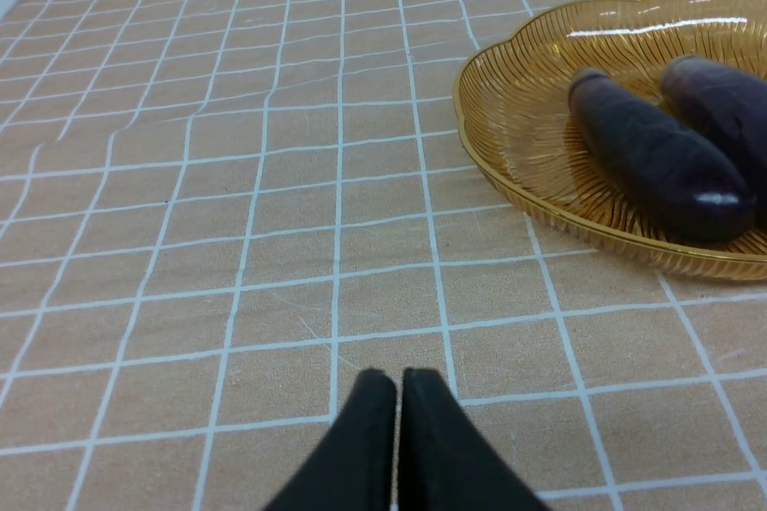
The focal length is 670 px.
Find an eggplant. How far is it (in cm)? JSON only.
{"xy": [666, 166], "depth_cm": 29.1}
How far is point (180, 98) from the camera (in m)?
0.470
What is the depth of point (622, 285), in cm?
29.3
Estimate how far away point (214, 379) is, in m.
0.280
